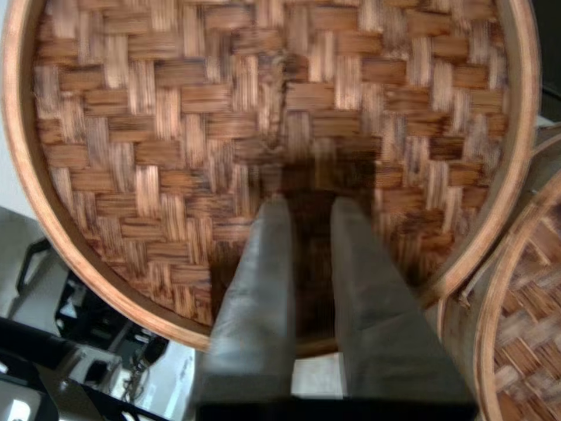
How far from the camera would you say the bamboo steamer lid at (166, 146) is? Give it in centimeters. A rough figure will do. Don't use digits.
nineteen centimetres
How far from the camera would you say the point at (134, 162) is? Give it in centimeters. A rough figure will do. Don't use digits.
nineteen centimetres
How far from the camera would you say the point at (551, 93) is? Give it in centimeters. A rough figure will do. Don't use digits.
thirty-two centimetres
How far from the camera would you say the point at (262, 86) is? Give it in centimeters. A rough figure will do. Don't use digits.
nineteen centimetres
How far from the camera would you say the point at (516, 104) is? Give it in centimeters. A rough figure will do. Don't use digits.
twenty centimetres
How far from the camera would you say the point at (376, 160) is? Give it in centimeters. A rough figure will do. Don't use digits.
twenty centimetres
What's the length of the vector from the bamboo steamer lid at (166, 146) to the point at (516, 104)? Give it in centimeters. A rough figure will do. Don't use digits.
eighteen centimetres
